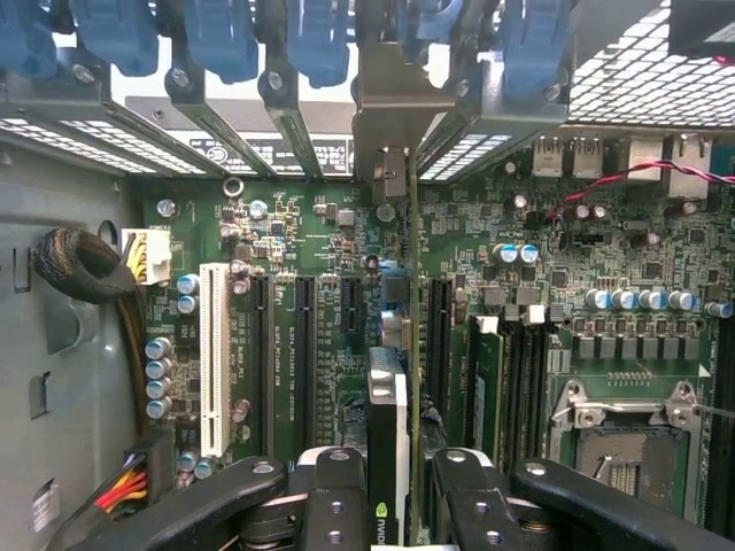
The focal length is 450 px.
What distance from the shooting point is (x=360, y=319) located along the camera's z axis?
0.21m

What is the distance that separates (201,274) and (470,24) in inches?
5.77

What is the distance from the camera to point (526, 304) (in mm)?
206

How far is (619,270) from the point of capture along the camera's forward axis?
215 mm

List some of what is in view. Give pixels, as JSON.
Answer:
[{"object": "gpu", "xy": [388, 402]}]

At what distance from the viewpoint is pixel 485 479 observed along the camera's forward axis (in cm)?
9.8

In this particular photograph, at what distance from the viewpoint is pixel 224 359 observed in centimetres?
20.5

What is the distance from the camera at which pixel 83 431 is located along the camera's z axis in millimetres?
174

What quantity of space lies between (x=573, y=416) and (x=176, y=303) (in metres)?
0.20

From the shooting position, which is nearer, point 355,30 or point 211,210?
point 355,30

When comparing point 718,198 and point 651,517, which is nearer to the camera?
point 651,517

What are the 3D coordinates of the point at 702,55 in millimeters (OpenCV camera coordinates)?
(64, -43, 85)

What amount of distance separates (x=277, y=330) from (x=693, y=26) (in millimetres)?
179

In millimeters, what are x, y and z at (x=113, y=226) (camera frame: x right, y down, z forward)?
(-110, -23, 194)

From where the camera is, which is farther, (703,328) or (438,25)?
(703,328)

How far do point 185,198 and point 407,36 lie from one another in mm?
144

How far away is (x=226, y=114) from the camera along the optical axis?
0.20m

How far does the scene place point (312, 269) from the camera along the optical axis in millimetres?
210
